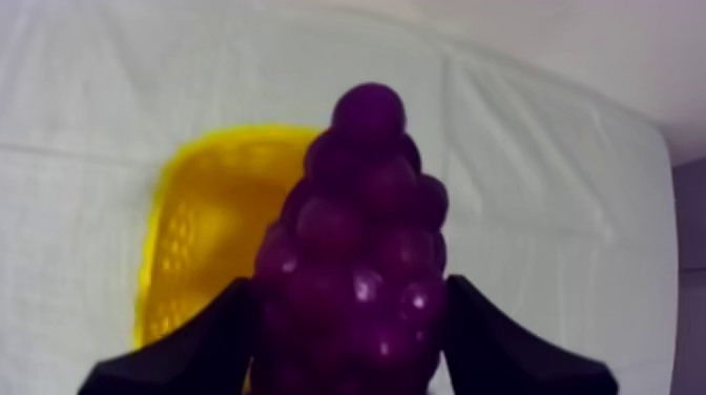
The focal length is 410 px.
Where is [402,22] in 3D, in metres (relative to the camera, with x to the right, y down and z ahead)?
(0.040, -0.180, 0.389)

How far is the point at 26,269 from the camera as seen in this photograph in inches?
9.83

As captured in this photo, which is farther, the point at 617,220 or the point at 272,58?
the point at 617,220

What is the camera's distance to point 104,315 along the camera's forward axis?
26.6 centimetres

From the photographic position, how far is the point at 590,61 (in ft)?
1.343

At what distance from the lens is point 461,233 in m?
0.378

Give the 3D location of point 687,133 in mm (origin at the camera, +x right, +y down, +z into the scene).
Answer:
(534, -108, 513)

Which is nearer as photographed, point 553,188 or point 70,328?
point 70,328

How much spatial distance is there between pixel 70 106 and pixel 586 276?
0.561 m

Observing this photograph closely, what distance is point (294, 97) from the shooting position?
0.347 m

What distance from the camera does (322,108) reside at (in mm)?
354

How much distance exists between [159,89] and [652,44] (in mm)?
510

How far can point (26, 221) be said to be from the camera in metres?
0.256

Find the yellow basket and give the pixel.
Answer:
(200, 236)

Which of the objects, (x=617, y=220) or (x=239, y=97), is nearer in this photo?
(x=239, y=97)

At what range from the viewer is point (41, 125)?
27.1cm

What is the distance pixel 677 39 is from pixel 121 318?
60.9 cm

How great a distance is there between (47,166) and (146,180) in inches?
3.82
